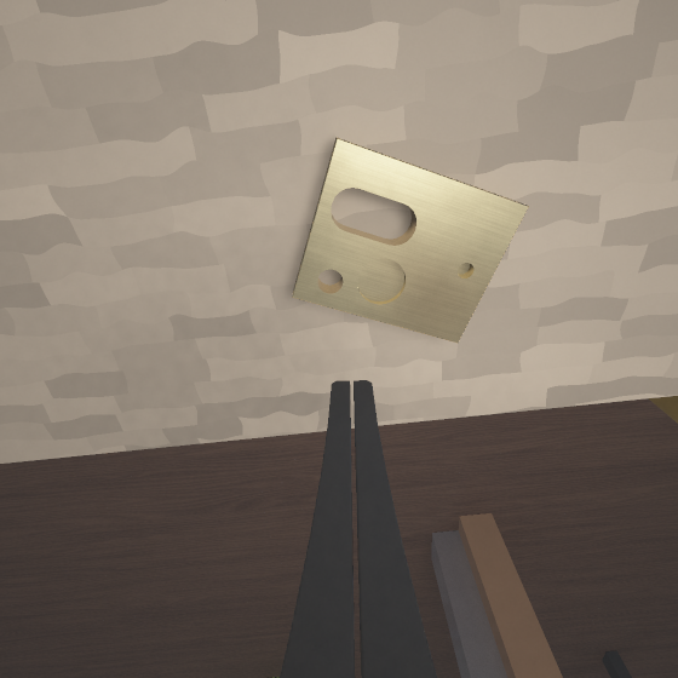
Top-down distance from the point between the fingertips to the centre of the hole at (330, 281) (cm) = 2.0
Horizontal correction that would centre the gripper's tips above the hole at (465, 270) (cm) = 8.3
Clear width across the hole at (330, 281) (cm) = 1.6
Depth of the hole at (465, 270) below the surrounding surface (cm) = 0.8
